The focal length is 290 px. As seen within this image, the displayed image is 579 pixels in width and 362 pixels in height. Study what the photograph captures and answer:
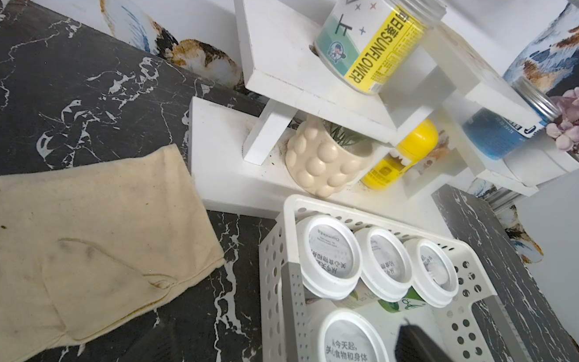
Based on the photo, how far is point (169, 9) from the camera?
390 mm

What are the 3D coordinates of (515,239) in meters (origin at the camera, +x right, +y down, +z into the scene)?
(0.587, 0.141, 0.769)

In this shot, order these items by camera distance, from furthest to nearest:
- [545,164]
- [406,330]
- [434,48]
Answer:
1. [545,164]
2. [434,48]
3. [406,330]

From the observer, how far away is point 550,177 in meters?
0.394

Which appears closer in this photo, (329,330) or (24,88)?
(329,330)

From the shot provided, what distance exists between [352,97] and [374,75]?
0.030 metres

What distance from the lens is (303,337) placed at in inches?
8.16

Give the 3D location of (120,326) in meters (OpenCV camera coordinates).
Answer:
(-0.117, 0.094, 0.206)

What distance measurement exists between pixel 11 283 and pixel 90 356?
17.6cm

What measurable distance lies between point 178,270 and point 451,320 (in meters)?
0.354

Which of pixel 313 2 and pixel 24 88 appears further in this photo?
pixel 313 2

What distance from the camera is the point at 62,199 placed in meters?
0.230

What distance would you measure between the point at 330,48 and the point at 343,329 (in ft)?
0.730

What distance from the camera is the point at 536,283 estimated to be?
64.7 cm

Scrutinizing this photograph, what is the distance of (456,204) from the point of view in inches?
26.28

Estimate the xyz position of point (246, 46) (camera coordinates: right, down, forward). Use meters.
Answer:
(-0.033, -0.096, 0.223)

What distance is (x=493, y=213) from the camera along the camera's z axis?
29.98 inches

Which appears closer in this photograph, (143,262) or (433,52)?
(143,262)

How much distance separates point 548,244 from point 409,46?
73.3 centimetres

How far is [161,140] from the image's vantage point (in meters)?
0.326

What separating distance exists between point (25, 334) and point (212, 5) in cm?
38.0

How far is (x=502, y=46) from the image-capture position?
1.602 feet

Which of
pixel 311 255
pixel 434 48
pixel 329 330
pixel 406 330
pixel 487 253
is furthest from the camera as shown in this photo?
pixel 487 253
